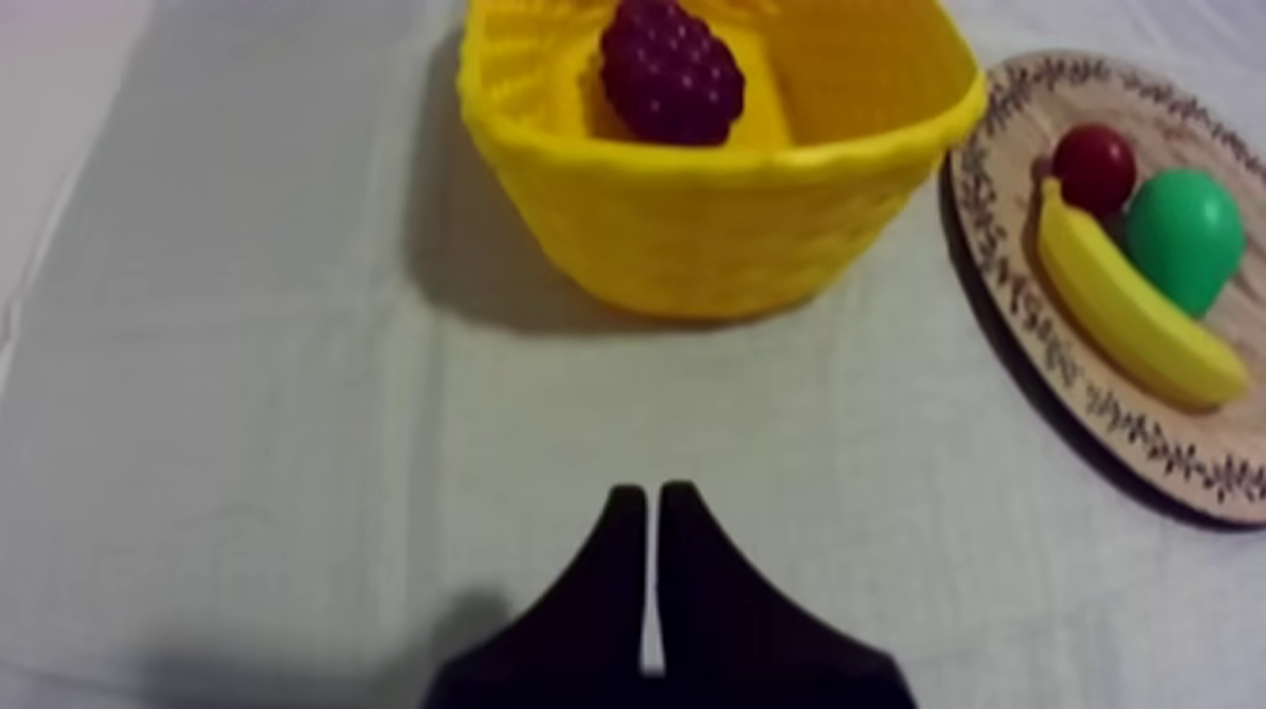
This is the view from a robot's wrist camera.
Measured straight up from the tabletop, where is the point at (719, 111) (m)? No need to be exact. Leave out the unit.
0.04
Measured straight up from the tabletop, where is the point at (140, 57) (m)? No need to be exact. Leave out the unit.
0.00
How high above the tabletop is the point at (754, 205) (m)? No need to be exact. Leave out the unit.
0.09
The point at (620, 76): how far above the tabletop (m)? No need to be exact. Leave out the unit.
0.04
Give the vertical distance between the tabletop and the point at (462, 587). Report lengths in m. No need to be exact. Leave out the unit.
0.00
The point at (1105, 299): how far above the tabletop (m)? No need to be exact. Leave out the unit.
0.03
